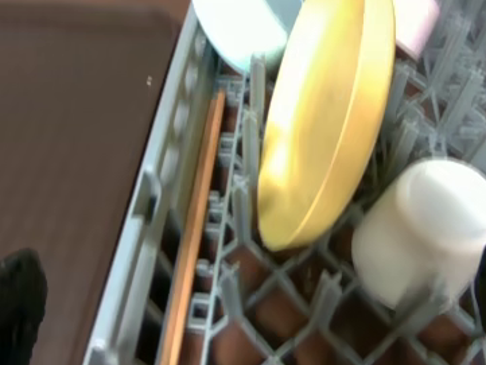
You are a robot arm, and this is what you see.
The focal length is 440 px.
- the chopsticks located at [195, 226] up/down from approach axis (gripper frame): 128 mm down.
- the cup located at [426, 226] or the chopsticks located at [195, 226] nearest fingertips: The cup.
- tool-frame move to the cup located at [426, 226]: 90 mm right, 71 mm down, 113 mm forward.
